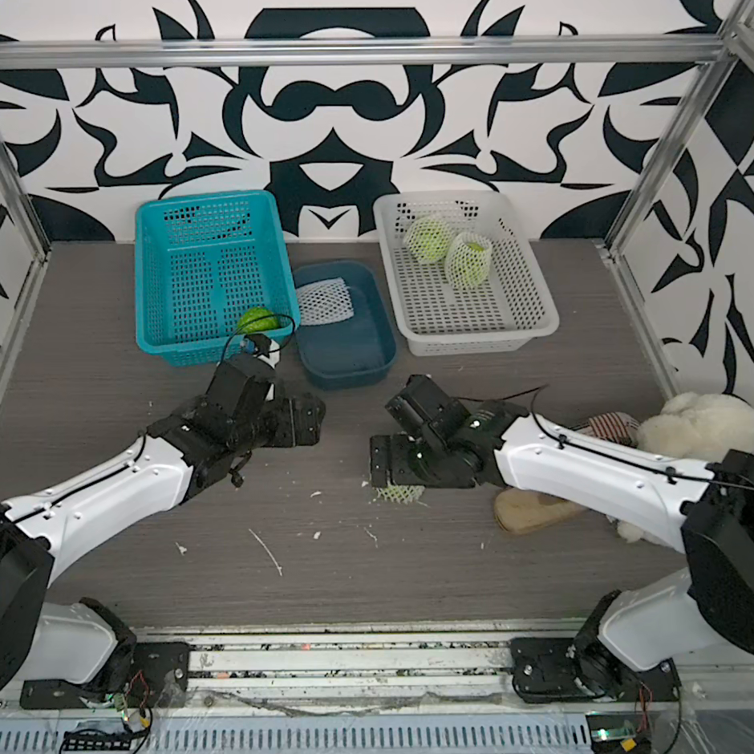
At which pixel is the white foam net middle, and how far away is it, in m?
(467, 261), 1.102 m
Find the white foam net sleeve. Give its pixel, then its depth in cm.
(427, 237), 113.7 cm
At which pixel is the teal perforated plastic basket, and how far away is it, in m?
(204, 261), 1.195 m
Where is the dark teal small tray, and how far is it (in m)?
(347, 329), 1.106 m
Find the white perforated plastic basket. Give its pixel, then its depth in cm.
(465, 274), 111.6 cm
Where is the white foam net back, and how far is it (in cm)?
(327, 300), 108.4 cm
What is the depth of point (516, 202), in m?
1.19
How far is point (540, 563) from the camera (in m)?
0.84
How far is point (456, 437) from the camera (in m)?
0.63
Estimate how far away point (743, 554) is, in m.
0.44
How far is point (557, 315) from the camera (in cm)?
99.0
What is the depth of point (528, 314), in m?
1.05
